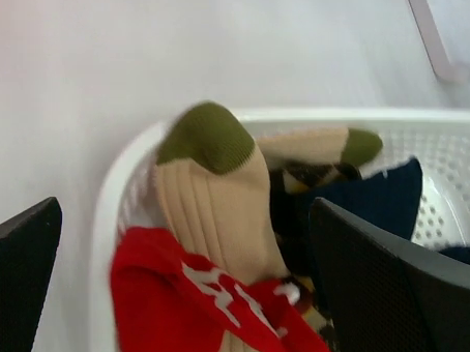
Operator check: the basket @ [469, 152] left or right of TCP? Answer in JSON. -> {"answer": "right"}
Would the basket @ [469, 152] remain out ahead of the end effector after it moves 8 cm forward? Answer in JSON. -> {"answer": true}
